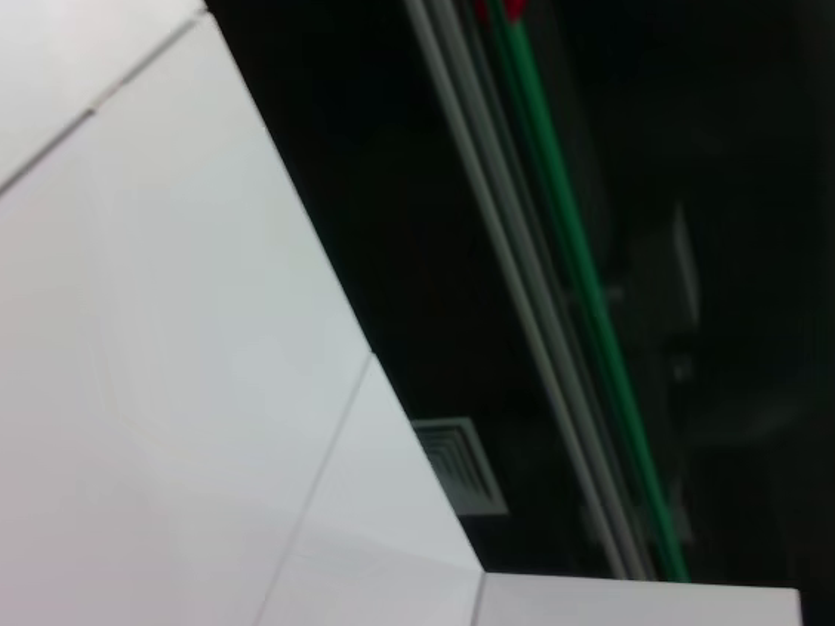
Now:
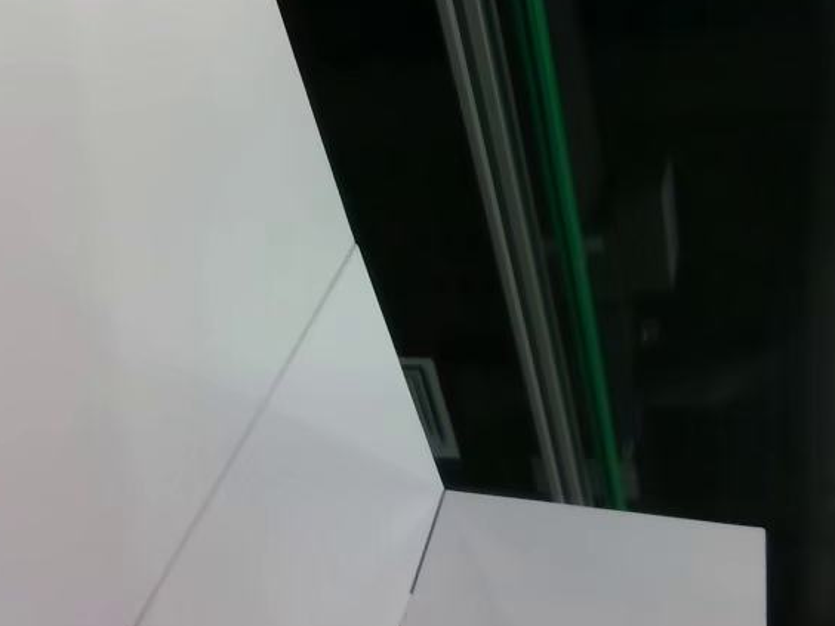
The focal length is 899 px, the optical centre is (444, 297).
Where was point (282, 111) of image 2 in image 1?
[291, 250]
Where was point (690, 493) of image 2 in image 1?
[743, 529]
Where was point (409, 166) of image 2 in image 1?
[426, 237]
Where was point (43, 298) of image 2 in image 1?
[92, 473]
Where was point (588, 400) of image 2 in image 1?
[628, 445]
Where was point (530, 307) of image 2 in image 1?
[559, 360]
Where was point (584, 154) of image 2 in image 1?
[595, 208]
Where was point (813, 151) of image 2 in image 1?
[820, 183]
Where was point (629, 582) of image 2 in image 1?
out of view
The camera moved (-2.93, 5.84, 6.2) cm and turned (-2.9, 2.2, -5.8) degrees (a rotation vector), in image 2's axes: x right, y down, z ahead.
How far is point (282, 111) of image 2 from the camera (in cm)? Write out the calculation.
In image 1: (291, 250)
Lens distortion: small
With the camera's turn undone = (291, 250) rotated by (2.9, -2.2, 5.8) degrees = (262, 187)
Shift in y = 187 - 111 = 76 px
Pixels from centre = 187 - 297 = -110 px
Depth = (focal length × move down - pixels from centre × move ahead) / shift = (899 × 5.84 - (-110) × 6.2) / 76 = (5250.16 - (-682)) / 76 = 5932.16 / 76 = 78.1 cm
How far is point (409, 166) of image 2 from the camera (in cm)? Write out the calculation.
In image 1: (426, 237)
Lens distortion: small
With the camera's turn undone = (426, 237) rotated by (2.9, -2.2, 5.8) degrees = (400, 188)
Shift in y = 188 - 166 = 22 px
Pixels from centre = 188 - 297 = -109 px
Depth = (focal length × move down - pixels from centre × move ahead) / shift = (899 × 5.84 - (-109) × 6.2) / 22 = (5250.16 - (-675.8)) / 22 = 5925.96 / 22 = 269.4 cm
